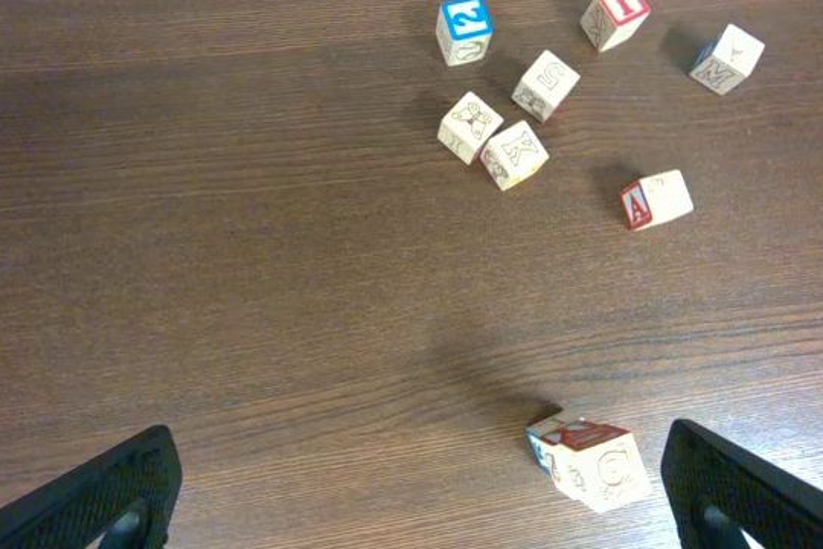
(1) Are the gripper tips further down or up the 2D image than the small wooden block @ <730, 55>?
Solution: down
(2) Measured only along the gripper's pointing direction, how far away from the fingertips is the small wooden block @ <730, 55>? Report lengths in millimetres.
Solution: around 318mm
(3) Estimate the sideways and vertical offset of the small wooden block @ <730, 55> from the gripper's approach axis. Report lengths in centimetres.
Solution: 22.0cm right; 5.9cm up
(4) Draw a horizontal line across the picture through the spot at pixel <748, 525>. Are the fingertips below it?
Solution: no
